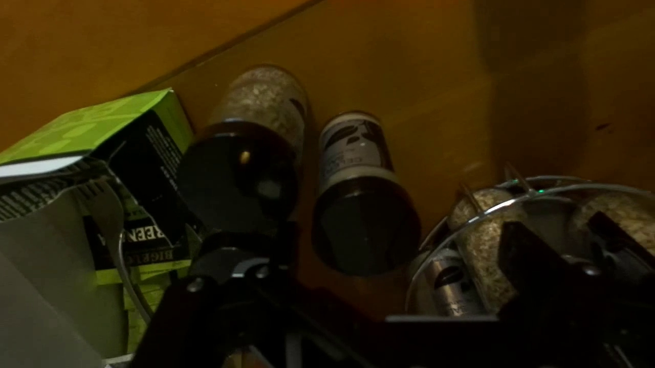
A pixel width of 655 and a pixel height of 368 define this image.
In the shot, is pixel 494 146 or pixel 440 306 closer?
pixel 440 306

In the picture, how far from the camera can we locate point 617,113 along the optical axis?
0.219 m

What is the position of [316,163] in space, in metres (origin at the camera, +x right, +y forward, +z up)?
(-0.008, 0.234, 0.015)

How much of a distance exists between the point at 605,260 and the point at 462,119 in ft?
0.360

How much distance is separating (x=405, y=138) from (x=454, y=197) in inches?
2.22

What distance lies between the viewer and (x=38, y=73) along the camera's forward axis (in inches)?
7.94

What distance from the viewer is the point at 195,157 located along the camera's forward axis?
13.4cm

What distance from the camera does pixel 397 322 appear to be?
8.6 cm

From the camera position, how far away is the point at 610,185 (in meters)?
0.202

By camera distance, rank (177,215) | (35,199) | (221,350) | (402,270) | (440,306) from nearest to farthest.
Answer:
(221,350), (35,199), (177,215), (440,306), (402,270)

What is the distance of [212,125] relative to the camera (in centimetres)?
14.2

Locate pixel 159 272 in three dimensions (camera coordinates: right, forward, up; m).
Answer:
(-0.090, 0.200, -0.045)

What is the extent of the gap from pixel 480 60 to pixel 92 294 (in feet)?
0.816

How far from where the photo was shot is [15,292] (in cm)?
17.0

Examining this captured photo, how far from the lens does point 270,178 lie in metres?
0.138

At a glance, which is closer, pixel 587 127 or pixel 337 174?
pixel 337 174

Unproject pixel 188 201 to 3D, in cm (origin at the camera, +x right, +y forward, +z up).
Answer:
(-5.4, 14.2, -0.6)

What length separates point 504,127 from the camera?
0.222m

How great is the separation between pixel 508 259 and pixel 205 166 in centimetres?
12.4

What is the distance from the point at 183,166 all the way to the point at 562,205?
22.6cm

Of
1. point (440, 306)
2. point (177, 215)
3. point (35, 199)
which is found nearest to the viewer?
point (35, 199)

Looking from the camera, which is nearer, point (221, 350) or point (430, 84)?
point (221, 350)

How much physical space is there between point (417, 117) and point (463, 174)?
5.2cm
